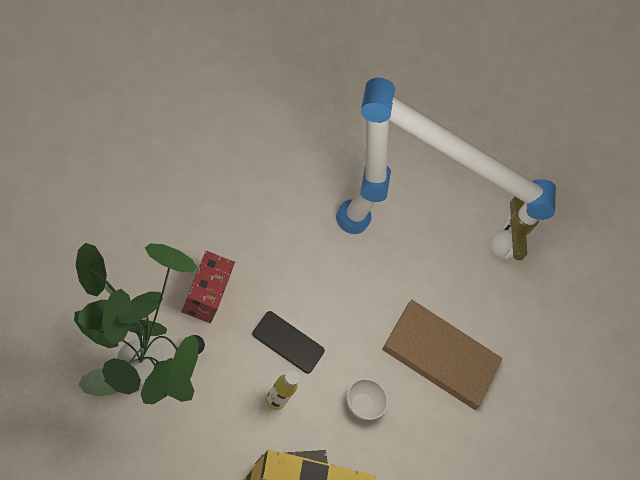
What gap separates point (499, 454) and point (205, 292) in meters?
0.743

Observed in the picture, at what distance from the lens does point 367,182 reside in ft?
7.189

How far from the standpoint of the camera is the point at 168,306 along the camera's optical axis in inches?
83.75

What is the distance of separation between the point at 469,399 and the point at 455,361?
3.62 inches

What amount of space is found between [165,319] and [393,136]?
0.796 meters

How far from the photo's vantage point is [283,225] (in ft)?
7.572

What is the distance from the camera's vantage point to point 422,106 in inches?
102.62

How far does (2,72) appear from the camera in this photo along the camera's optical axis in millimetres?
2287

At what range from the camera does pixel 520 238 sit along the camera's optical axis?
2.251 meters

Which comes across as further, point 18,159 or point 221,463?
point 18,159

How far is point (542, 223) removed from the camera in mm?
2534

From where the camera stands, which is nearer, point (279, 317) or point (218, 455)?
point (218, 455)

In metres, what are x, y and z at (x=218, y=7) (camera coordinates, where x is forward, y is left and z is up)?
(2.568, 0.264, 0.605)

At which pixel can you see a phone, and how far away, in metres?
(288, 342), 2.159 metres

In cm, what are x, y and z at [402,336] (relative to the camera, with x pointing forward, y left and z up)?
(222.8, -18.6, -21.8)

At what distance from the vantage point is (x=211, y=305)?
2072mm

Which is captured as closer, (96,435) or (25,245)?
(96,435)

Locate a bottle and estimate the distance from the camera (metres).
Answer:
[282, 390], 1.999 metres

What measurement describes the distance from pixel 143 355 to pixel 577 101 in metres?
1.502
